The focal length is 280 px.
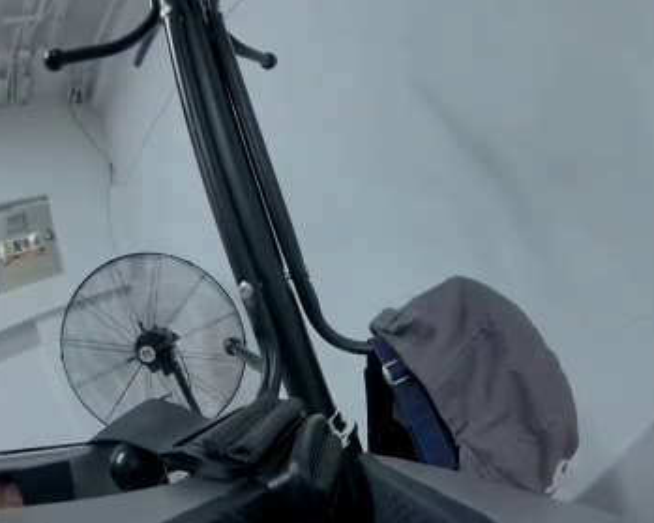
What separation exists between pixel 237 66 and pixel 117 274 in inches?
46.22

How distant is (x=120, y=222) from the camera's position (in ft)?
6.071

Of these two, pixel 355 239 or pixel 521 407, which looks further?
pixel 355 239

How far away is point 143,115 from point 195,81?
5.675ft

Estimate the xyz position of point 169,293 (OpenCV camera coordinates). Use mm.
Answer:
(-683, 119, 1140)

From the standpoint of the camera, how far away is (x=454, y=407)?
17.0 centimetres

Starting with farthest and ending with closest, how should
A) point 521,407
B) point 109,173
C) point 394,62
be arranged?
point 109,173
point 394,62
point 521,407

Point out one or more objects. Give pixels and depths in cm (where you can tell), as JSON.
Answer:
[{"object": "coat rack", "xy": [231, 192], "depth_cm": 19.7}, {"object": "padded black shoulder strap", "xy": [319, 480]}]

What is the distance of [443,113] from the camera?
2.013 feet

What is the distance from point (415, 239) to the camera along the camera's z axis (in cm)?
70.0

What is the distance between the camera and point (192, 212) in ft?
4.198

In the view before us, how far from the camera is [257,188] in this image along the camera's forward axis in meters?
0.203

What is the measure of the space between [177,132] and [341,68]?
0.917 meters

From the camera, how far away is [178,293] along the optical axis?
1.153 metres

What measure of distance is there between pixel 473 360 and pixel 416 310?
54 millimetres

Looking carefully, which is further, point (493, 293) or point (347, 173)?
point (347, 173)

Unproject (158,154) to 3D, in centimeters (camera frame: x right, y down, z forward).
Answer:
(-89.3, -60.0, 140.1)

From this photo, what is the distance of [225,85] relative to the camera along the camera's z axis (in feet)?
0.682
